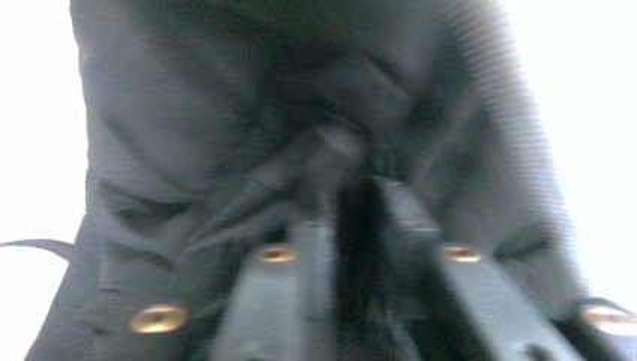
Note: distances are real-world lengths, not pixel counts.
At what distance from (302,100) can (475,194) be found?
82mm

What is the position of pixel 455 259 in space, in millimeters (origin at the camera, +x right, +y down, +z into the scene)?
(29, 16, 67)

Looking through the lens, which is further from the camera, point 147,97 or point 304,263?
point 147,97

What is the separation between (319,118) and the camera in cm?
11.5

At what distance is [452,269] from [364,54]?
78 mm

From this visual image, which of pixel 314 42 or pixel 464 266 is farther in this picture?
pixel 314 42

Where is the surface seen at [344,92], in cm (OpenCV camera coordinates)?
(0.9, -3.0, 11.1)

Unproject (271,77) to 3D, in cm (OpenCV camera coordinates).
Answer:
(-1.6, -3.7, 11.5)

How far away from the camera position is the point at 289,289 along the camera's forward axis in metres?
0.060

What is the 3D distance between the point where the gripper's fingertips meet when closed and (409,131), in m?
0.042

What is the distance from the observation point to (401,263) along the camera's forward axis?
75 millimetres

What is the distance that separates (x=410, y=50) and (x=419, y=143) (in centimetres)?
3.5

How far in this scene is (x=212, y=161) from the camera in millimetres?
115

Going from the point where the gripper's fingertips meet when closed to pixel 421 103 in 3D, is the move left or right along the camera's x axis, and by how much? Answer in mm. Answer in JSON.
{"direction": "right", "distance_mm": 32}

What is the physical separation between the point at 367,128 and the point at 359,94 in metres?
0.012

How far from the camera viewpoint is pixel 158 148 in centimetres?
11.2

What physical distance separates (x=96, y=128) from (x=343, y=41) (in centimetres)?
9.1

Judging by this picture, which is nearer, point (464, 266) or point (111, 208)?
point (464, 266)

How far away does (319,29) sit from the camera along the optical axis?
109mm

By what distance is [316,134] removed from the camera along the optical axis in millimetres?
109

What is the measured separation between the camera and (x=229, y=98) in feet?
0.375

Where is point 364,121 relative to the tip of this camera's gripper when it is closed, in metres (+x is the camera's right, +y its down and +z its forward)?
(0.007, -0.029, 0.001)

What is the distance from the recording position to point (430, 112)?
0.422 ft
